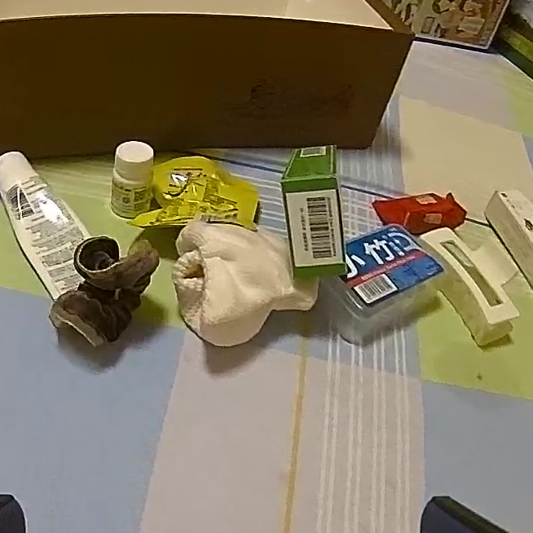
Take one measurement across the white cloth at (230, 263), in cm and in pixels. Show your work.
Real span ≈ 6.3 cm
Edges: (209, 222), (262, 324)
Span in the image = √((262 − 209)² + (324 − 222)²) = 115 px
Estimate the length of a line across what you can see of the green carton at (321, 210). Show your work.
Real span ≈ 2.9 cm
Edges: (286, 214), (341, 209)
Span in the image = √((341 − 286)² + (214 − 209)²) = 55 px
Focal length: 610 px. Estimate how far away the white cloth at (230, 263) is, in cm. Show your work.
Depth = focal length × real span ÷ span in the image = 610 × 6.3 ÷ 115 = 33.4 cm
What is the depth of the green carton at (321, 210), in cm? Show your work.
Depth = focal length × real span ÷ span in the image = 610 × 2.9 ÷ 55 = 32.2 cm
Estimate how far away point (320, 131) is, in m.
0.467
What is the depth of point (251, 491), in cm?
30.2
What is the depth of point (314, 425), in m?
0.331
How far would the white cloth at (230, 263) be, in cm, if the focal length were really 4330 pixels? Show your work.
Depth = focal length × real span ÷ span in the image = 4330 × 6.3 ÷ 115 = 237.2 cm
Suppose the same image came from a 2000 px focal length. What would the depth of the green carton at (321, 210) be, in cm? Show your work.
Depth = focal length × real span ÷ span in the image = 2000 × 2.9 ÷ 55 = 105.5 cm
